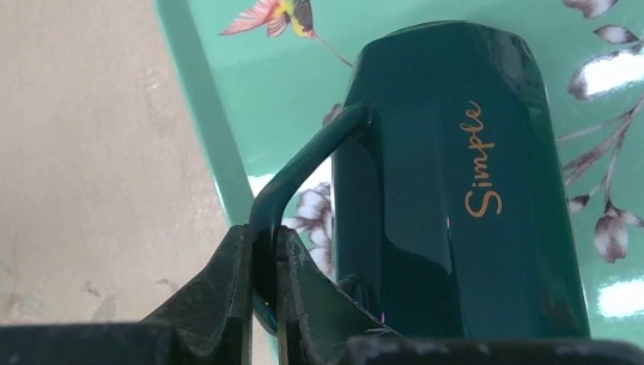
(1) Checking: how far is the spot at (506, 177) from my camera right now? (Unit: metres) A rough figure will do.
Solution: 0.15 m
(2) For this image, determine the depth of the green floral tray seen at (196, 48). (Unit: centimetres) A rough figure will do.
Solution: 27 cm
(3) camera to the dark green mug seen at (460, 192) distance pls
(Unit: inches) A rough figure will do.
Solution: 6 in
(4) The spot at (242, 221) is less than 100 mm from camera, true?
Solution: no
